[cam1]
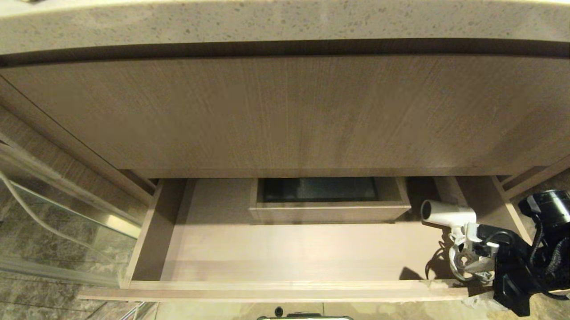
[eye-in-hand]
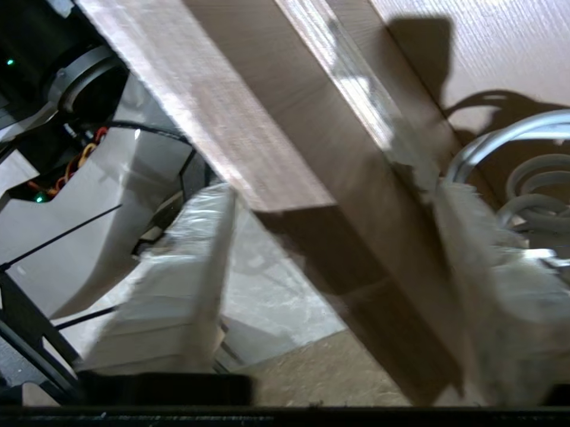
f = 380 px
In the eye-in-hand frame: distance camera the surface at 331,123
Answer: 14.4 cm
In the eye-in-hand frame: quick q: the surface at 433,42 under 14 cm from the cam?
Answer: no
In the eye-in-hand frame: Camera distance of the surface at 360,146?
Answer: 15.1 cm
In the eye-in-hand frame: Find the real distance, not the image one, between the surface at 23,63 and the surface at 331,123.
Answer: 47.6 cm
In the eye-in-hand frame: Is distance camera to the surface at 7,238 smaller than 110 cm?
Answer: yes
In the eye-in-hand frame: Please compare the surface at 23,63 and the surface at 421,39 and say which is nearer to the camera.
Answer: the surface at 421,39
